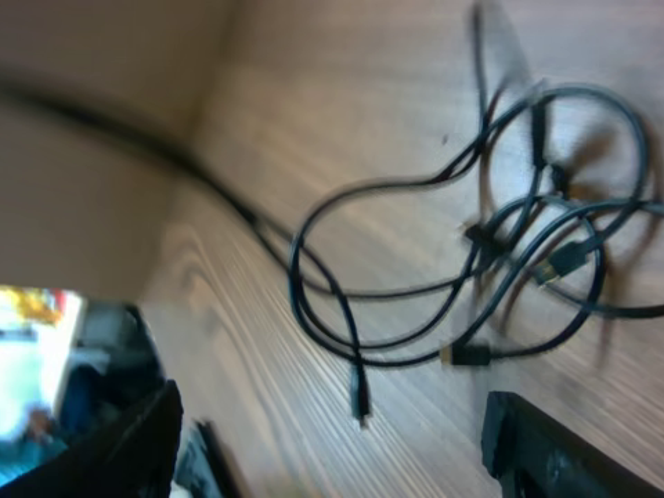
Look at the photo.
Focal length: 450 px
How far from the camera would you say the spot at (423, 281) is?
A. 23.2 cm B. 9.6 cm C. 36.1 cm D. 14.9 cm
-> C.
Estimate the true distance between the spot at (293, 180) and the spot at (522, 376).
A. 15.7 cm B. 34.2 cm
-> B.
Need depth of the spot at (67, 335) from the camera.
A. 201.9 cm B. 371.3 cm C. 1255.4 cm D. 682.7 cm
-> A.
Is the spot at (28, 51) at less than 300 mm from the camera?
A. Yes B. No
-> B.
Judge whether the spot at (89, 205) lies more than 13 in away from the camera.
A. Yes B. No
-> A.
